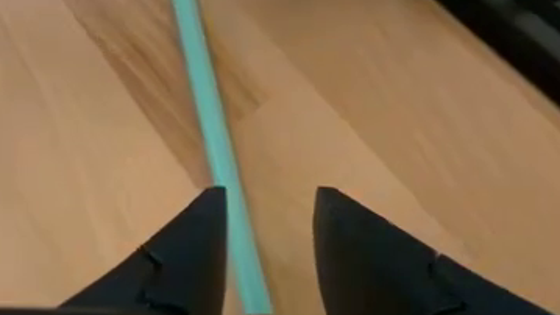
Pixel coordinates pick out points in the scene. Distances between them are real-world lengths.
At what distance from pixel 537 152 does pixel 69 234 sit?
0.141 m

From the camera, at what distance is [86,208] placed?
0.504 ft

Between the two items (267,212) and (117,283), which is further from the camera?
(267,212)

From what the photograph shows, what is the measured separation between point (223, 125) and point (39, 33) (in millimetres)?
80

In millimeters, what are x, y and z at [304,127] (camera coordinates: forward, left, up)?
(159, -7, 10)

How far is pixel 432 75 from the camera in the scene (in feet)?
0.533

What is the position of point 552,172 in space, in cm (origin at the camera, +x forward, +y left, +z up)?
(15.2, -7.6, -0.4)

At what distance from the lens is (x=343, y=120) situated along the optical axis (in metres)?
0.159

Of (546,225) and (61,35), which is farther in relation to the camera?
(61,35)

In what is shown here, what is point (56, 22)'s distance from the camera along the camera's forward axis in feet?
0.570

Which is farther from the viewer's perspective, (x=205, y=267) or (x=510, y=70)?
(x=510, y=70)

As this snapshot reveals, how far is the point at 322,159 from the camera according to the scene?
0.510ft

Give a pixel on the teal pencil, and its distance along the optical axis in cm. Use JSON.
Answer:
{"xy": [191, 60], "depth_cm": 16.2}

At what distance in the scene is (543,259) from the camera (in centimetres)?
14.5

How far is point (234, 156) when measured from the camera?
15.7cm

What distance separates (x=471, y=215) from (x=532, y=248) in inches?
0.66

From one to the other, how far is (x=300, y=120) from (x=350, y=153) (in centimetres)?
1.8

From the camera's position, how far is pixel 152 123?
6.34 inches
